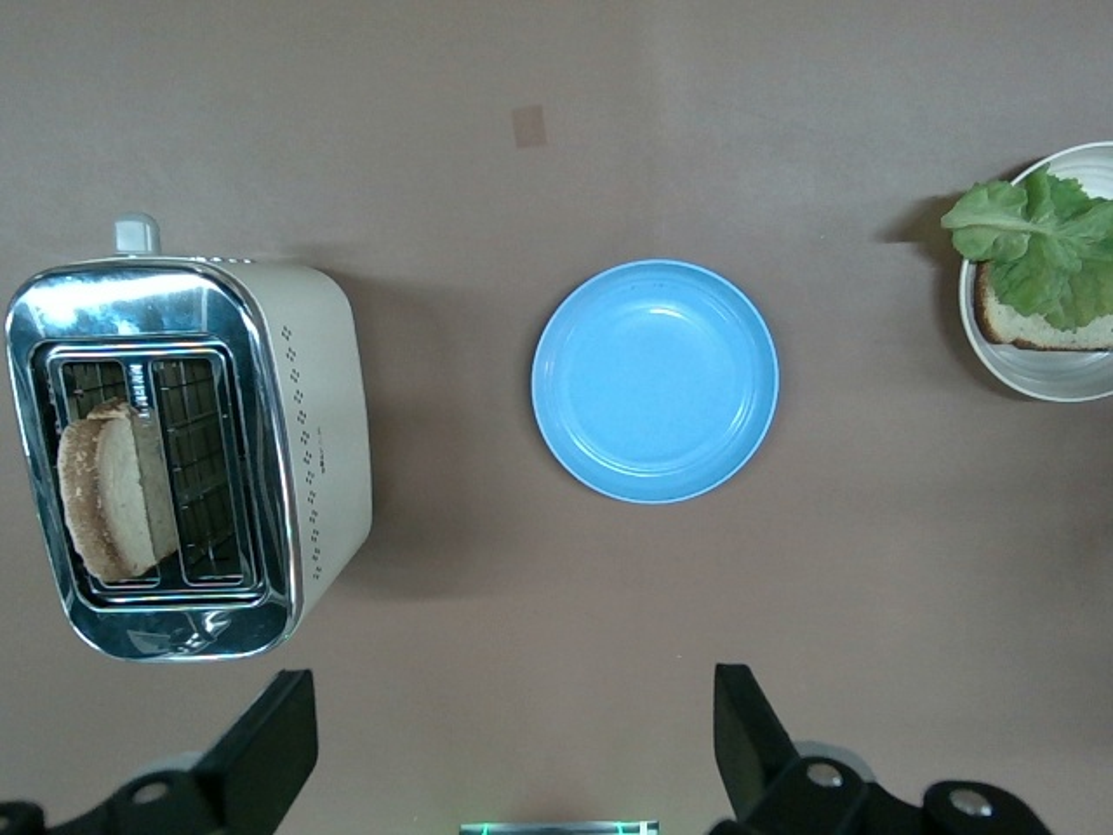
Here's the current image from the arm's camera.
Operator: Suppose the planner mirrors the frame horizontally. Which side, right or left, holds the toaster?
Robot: right
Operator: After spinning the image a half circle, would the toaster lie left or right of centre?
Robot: right
